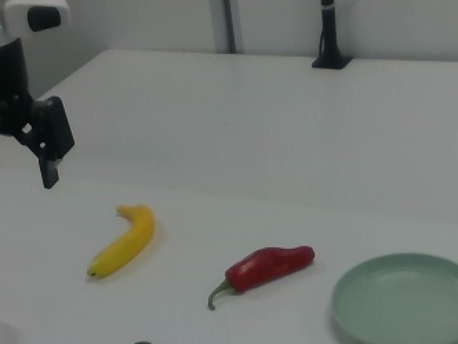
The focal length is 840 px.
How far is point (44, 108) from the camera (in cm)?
83.7
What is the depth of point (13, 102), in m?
0.846
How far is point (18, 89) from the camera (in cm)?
83.7
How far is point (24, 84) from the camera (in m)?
0.844
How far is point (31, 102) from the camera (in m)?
0.852
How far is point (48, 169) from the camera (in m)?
0.891
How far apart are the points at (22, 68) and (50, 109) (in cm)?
4.9
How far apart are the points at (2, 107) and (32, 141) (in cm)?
4.6
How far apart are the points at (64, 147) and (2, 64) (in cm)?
10.7
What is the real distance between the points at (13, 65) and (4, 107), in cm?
5.0
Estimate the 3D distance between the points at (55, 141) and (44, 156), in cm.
2.8
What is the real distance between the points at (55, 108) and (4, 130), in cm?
6.5
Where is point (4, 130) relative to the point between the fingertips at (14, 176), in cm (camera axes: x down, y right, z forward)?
-4.4, 0.3, -5.3
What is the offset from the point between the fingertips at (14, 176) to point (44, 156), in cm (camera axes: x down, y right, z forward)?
-1.6, 4.4, -5.3
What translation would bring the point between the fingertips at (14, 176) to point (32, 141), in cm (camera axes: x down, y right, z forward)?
-3.1, 3.3, -6.1
